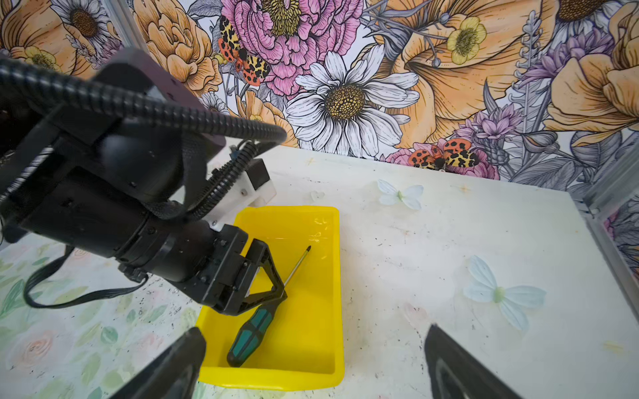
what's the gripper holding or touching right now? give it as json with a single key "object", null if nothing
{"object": "screwdriver"}
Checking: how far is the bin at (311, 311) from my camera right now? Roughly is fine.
14 in
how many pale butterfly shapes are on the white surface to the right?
two of them
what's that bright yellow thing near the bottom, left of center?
it's a shallow yellow plastic bin.
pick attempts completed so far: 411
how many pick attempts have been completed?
411 pick attempts
